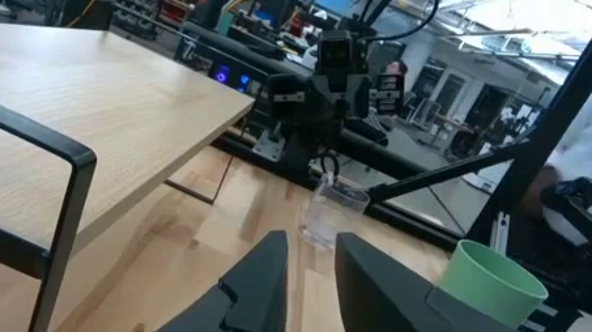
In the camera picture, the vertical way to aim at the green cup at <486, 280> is down.
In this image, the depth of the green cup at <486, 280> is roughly 0.38m.
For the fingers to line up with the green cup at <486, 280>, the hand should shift 0.18m to the right.
